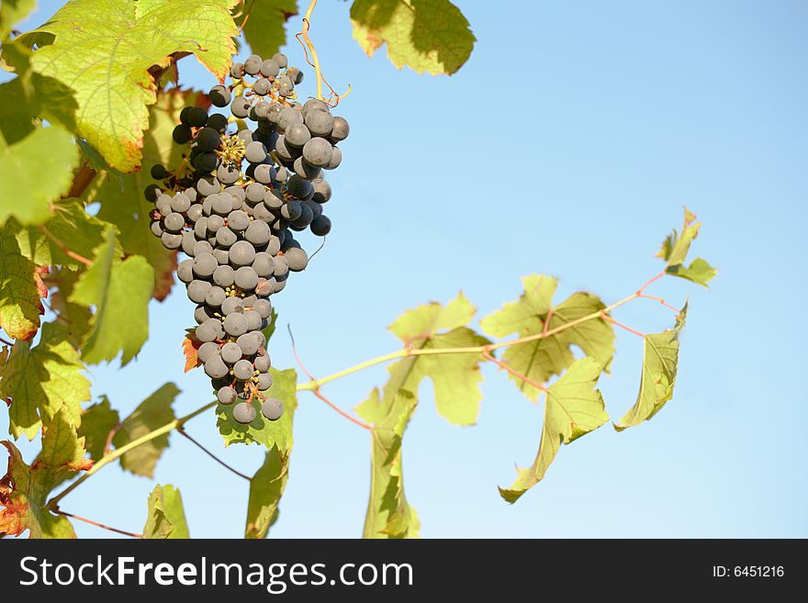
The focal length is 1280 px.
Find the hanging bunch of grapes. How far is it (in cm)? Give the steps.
Pixel: (244, 216)
Opposite edges: (233, 417), (263, 61)
Size in pixels = √((263 − 233)² + (417 − 61)²) = 357 px
Physical size ≈ 18.6 cm
Distance = focal length × physical size ÷ size in pixels = 1280 × 18.6 ÷ 357 = 66.7 cm
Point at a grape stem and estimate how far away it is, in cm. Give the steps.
Pixel: (479, 349)
Opposite edges: (297, 387), (664, 274)
Size in pixels = √((664 − 297)² + (387 − 274)²) = 384 px
Physical size ≈ 25.4 cm
Distance = focal length × physical size ÷ size in pixels = 1280 × 25.4 ÷ 384 = 84.7 cm
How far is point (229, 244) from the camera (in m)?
0.661
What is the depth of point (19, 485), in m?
0.704
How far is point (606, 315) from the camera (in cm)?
88.0
